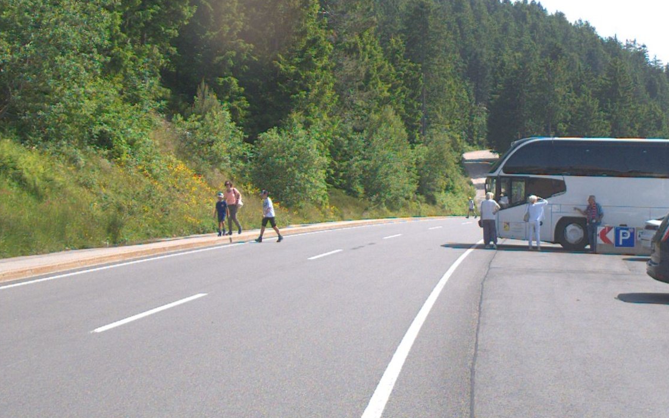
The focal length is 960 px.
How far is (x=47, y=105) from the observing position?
28624 mm

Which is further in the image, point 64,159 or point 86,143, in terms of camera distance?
point 86,143

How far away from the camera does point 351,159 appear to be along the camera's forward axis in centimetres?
6677

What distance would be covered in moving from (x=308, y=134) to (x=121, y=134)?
22.3 m

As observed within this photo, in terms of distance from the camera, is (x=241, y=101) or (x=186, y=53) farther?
(x=186, y=53)

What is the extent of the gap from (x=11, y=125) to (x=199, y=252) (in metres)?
9.29

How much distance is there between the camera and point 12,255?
2137 centimetres

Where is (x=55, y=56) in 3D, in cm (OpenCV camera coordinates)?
(-774, -404, 2720)

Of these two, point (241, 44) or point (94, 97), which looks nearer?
point (94, 97)

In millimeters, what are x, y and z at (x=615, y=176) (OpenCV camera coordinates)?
(8686, -954, 29222)

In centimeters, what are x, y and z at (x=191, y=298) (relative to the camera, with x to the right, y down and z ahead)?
(-202, 122, 1385)

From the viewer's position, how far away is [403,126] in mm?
75203

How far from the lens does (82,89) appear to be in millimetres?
30141

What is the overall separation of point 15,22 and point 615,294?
748 inches

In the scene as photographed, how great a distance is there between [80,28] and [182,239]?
7363mm

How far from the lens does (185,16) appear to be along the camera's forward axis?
48120mm

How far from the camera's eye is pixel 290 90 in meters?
55.9

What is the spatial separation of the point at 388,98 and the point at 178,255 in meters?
57.8

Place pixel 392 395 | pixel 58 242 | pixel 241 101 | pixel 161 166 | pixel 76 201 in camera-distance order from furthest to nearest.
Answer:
pixel 241 101
pixel 161 166
pixel 76 201
pixel 58 242
pixel 392 395

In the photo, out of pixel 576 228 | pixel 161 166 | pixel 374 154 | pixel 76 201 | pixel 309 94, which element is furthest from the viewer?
pixel 374 154

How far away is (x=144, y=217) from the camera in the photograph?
30.8 m

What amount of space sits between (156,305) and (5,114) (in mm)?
18463

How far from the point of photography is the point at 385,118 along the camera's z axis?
246 ft
